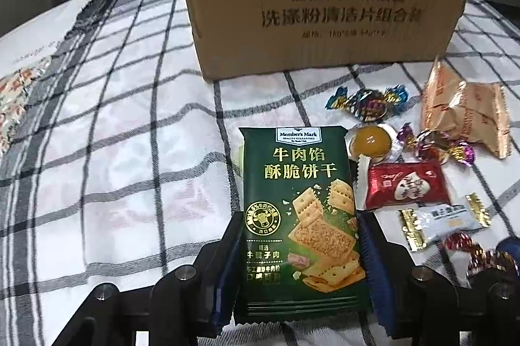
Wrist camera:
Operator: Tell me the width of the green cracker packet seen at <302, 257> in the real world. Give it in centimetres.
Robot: Approximately 4.4 centimetres.
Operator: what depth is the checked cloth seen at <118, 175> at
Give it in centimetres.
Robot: About 17.3 centimetres from the camera.
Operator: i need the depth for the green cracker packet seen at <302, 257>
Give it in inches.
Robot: Estimated at 4.0 inches.
